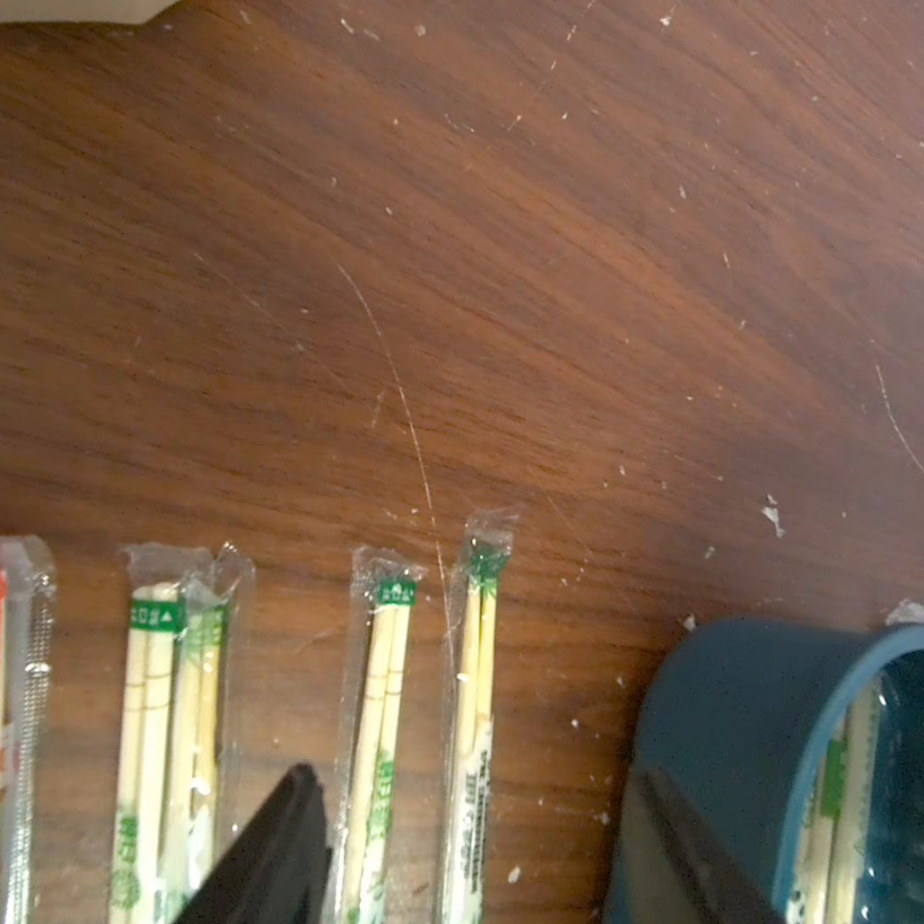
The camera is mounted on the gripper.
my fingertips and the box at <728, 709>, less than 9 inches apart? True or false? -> true
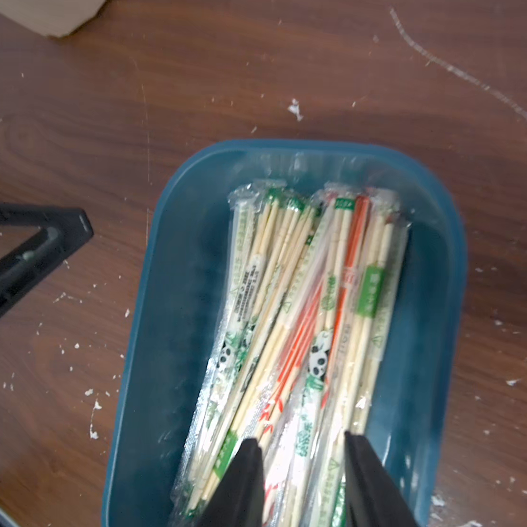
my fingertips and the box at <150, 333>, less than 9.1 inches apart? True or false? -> true
